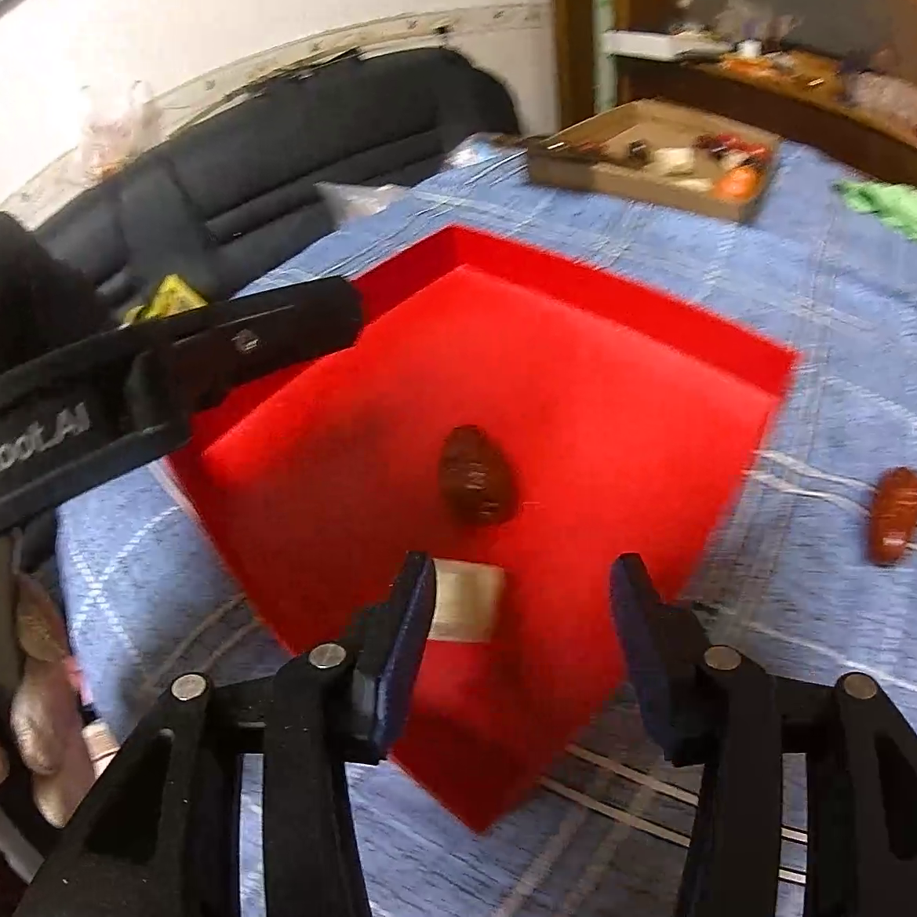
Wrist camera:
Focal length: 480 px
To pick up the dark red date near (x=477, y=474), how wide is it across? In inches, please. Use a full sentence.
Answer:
The estimated width of the dark red date near (x=477, y=474) is 1.2 in.
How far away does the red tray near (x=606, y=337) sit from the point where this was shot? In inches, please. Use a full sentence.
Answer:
The red tray near (x=606, y=337) appears at a camera distance of 10.2 in.
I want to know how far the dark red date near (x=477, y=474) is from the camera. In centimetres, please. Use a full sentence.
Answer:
The z-distance from the camera to the dark red date near (x=477, y=474) is 17.7 cm.
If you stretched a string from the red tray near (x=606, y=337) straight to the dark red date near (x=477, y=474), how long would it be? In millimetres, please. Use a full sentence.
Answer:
The distance from the red tray near (x=606, y=337) to the dark red date near (x=477, y=474) is 124 mm.
